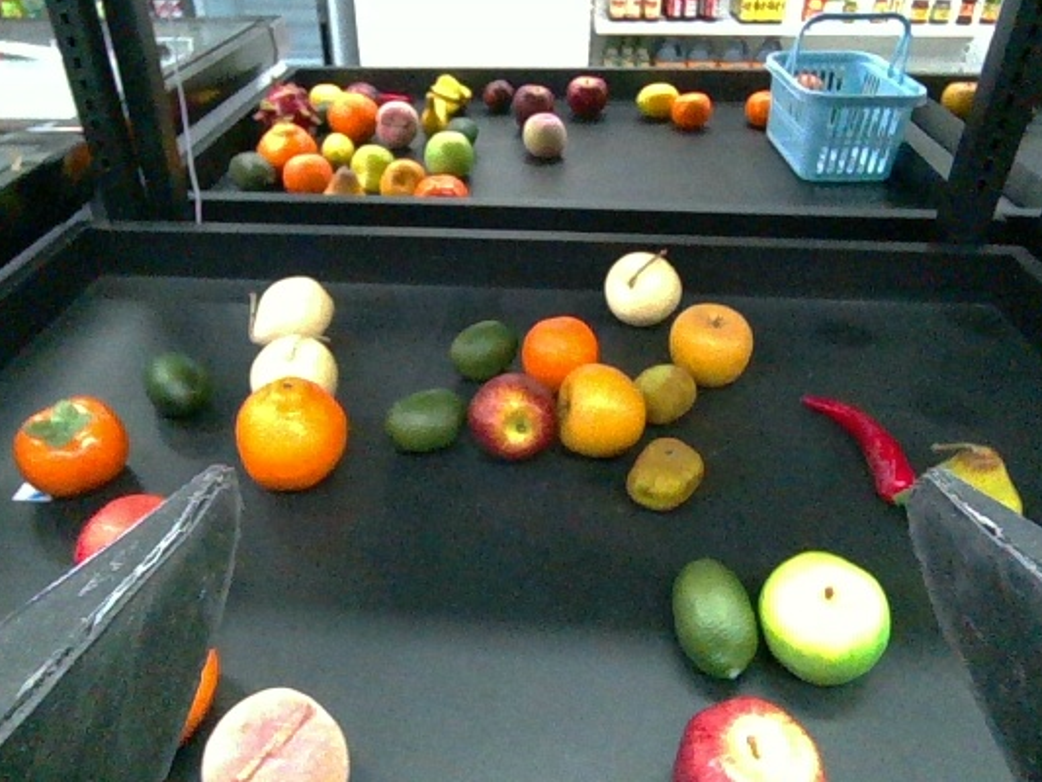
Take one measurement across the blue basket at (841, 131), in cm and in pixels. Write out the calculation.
True size ≈ 28.2 cm
Edge pixels: (773, 97), (925, 97)
Size in pixels = 925 - 773 = 152 px
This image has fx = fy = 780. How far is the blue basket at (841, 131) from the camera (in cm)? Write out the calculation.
Depth = focal length * true size / size in pixels = 780 * 28.2 / 152 = 144.7 cm
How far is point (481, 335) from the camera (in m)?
0.866
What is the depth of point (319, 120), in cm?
170.5
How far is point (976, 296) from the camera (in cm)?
102.6
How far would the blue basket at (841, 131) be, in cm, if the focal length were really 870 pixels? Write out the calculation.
Depth = focal length * true size / size in pixels = 870 * 28.2 / 152 = 161.4 cm
